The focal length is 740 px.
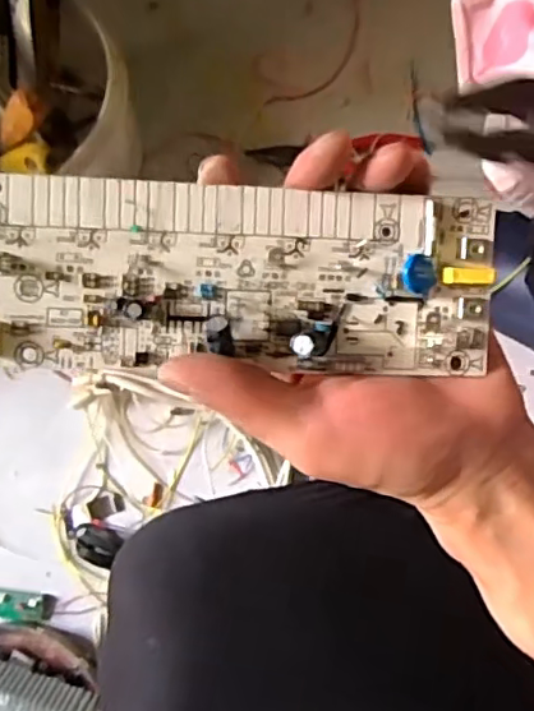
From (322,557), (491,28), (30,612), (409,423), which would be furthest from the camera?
(30,612)

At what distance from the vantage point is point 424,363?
28.8cm

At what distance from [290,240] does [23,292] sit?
9.9cm

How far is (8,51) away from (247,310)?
547 millimetres

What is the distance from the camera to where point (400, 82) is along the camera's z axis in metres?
0.829

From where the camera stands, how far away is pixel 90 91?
838 millimetres

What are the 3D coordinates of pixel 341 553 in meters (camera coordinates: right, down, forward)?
(0.034, 0.088, 0.333)

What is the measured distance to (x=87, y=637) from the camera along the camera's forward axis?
0.731 meters

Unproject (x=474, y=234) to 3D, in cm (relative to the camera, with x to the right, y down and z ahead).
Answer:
(8.1, -4.7, 28.3)

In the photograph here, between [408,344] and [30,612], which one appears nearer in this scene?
[408,344]

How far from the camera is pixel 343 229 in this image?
28.0cm

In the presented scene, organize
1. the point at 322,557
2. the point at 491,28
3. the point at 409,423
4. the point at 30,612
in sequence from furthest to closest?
the point at 30,612, the point at 491,28, the point at 322,557, the point at 409,423

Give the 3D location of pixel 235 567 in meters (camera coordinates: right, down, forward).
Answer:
(-0.012, 0.089, 0.320)

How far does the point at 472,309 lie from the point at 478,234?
0.098 ft

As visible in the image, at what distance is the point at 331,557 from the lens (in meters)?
0.330

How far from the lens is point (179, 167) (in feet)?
2.649

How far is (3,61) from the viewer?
0.699 meters

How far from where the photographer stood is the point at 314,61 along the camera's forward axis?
83.4 cm

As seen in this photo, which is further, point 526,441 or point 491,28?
point 491,28

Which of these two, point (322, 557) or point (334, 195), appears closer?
point (334, 195)

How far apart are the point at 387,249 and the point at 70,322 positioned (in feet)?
0.397

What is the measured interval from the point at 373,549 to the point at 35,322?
0.578ft

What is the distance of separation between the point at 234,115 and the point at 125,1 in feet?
0.612
